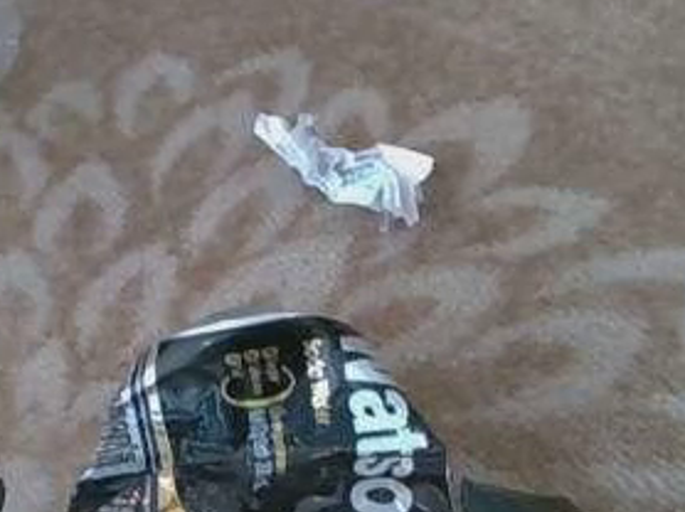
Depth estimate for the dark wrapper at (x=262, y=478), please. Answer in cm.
Its depth is about 23.9 cm.
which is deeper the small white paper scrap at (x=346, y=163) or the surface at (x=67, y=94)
The surface at (x=67, y=94) is further away.
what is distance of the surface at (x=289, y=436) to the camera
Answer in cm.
Around 24.3 cm.
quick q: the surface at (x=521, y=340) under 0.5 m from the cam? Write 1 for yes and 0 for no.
1
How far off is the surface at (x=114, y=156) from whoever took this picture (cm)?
39.4 cm.
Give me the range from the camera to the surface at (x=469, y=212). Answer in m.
Maybe 0.345 m.
